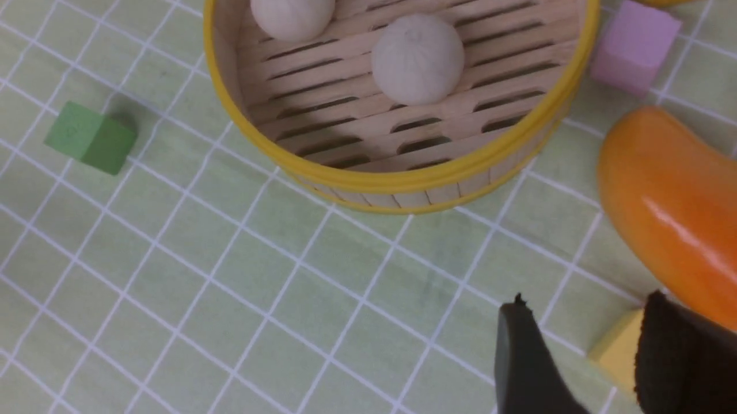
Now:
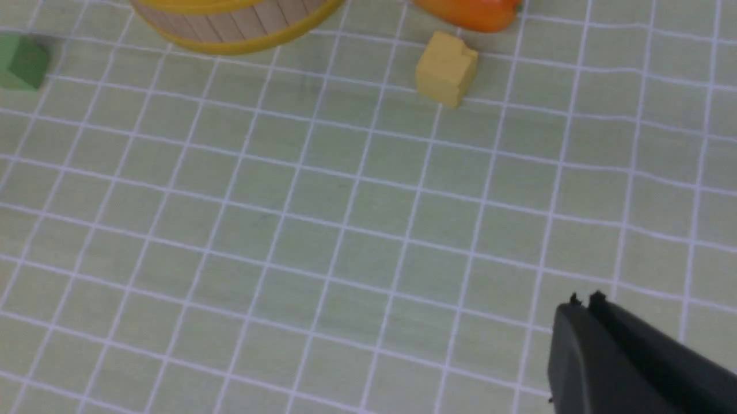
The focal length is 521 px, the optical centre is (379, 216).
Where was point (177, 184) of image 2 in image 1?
[241, 367]
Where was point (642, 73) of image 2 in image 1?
out of view
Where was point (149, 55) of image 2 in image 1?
[251, 174]
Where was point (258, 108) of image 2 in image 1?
[364, 297]
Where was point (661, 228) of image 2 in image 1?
out of view
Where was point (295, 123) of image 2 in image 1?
[405, 336]
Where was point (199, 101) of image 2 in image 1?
[295, 261]
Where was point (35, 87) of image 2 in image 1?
[113, 173]
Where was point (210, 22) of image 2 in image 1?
[331, 189]
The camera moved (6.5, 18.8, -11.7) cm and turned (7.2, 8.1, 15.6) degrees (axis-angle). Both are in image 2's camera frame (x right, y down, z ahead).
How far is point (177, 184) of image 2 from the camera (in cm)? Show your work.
Same point in image 1: (241, 367)
Lens distortion: small
Without the rotation = (241, 367) rotated by (-7.2, -8.1, -15.6) degrees = (211, 495)
Shift in y = 495 - 184 = 311 px
Pixels from centre = 495 - 216 = 279 px
Depth = (focal length * move down - pixels from centre * move ahead) / shift = (521 * 18.8 - 279 * (-11.7)) / 311 = (9794.8 - (-3264.3)) / 311 = 13059.1 / 311 = 42.0 cm
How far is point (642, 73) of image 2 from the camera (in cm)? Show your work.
Same point in image 1: out of view, so can't triangulate
Estimated depth ≈ 39.8 cm
